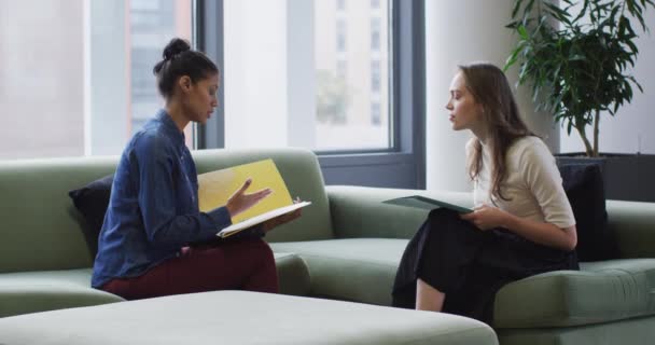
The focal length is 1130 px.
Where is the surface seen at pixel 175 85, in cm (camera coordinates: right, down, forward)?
(-47, -27, 351)

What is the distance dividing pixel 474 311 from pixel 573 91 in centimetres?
254

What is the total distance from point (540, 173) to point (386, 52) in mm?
3521

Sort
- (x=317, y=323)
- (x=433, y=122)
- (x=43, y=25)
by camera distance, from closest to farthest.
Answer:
(x=317, y=323), (x=43, y=25), (x=433, y=122)

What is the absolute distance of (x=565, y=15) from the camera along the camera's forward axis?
20.6ft

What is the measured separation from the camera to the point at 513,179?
3.50 meters

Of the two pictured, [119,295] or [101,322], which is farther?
[119,295]

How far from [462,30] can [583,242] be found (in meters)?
2.46

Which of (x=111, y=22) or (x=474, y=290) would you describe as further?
(x=111, y=22)

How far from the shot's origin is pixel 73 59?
5.36m

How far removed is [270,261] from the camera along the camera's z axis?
11.3 ft

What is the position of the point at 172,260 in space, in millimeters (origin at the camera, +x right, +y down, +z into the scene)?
(-460, 261, 3363)

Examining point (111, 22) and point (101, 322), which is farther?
point (111, 22)

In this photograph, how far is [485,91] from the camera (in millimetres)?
3600

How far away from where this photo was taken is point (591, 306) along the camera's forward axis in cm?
330

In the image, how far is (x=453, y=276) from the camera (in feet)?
11.0

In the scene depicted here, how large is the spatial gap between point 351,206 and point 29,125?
5.33ft

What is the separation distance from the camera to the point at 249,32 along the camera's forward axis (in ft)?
19.9

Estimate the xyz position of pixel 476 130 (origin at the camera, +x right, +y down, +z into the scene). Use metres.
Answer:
(0.48, -0.13, 3.63)

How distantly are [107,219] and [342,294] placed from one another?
90 cm

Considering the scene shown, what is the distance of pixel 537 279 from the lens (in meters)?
3.29

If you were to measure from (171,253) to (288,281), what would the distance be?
0.51 metres

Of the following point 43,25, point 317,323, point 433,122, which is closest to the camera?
point 317,323
